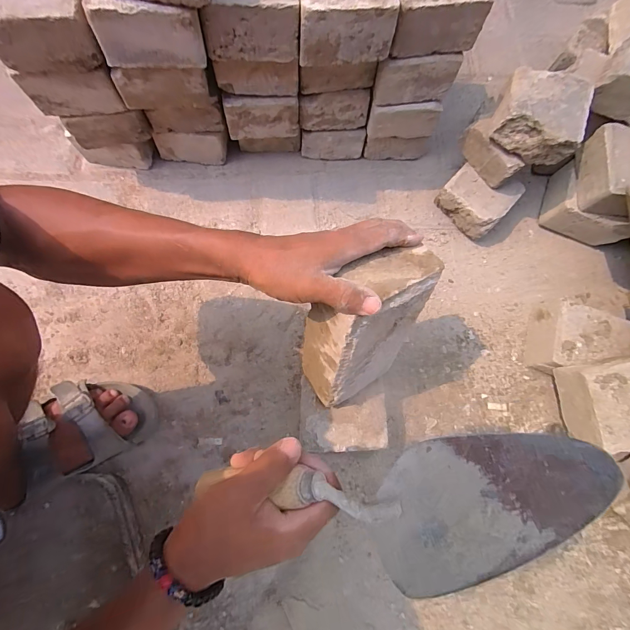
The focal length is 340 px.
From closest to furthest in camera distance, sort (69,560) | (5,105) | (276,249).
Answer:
(276,249) → (69,560) → (5,105)

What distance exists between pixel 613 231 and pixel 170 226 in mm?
646

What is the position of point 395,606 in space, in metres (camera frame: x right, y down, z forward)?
(0.104, 0.378, 0.438)

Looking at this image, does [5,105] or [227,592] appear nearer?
[227,592]

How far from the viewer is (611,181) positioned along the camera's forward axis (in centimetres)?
47.6

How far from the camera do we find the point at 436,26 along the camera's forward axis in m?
0.385

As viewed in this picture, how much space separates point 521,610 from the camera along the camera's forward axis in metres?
0.448

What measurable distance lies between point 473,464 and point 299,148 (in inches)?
21.63

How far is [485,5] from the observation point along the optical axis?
1.221ft

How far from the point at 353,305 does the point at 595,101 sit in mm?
515

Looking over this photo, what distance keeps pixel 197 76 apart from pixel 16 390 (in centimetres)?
38.4

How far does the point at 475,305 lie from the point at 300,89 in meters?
0.420

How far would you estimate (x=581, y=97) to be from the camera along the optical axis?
17.30 inches

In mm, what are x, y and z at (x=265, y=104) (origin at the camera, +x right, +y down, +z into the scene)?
(-68, -290, 467)

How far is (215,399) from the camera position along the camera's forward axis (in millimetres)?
497

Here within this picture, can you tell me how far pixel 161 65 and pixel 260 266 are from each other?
11.87 inches

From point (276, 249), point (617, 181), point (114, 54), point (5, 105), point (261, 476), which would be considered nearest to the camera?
point (261, 476)

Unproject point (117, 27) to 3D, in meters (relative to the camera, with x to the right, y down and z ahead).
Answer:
(-0.198, -0.288, 0.338)

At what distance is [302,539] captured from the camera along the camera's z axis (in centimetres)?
22.2

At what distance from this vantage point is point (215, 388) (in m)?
0.502

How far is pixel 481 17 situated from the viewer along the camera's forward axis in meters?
0.381

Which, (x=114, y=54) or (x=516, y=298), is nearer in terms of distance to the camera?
(x=114, y=54)
